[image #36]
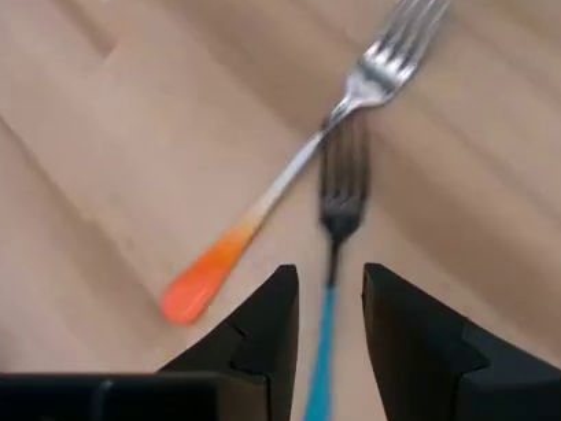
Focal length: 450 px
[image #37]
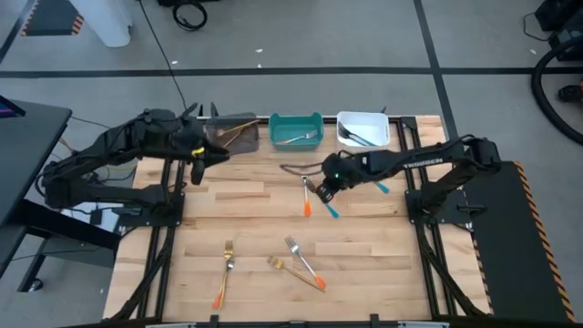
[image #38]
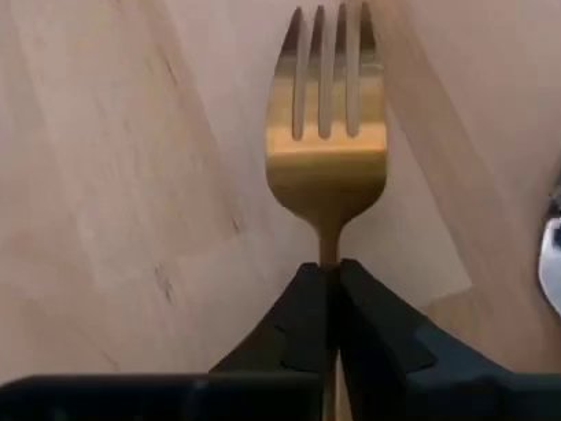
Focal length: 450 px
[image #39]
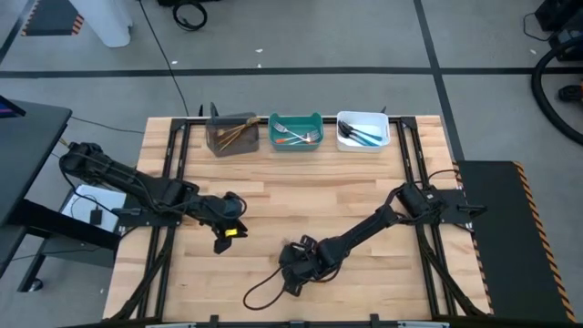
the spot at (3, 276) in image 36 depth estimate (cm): 25.6
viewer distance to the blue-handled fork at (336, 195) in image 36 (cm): 20.7
